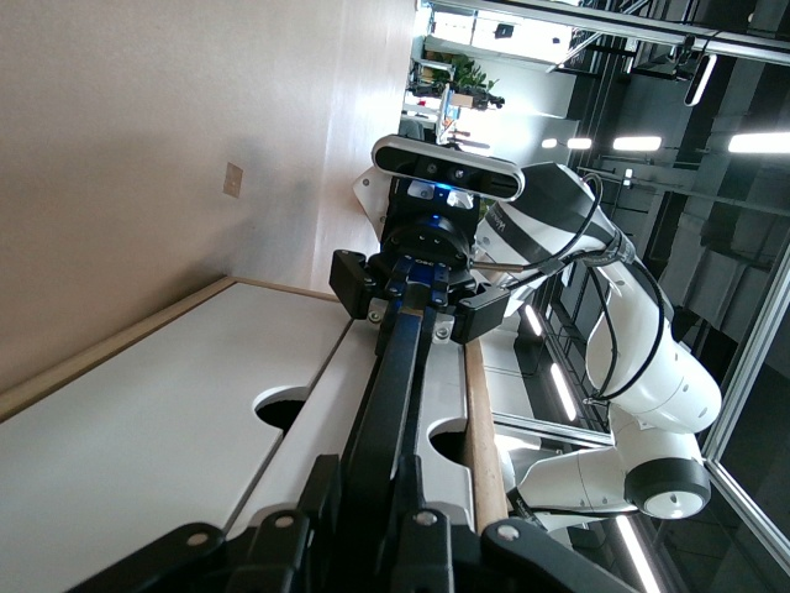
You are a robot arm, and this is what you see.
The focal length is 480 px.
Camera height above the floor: 6.3 inches
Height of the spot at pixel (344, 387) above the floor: 5.1 inches
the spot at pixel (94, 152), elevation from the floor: 0.0 inches
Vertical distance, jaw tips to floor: 6.1 inches
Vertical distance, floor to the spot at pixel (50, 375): 0.0 inches
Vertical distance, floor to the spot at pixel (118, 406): 1.5 inches
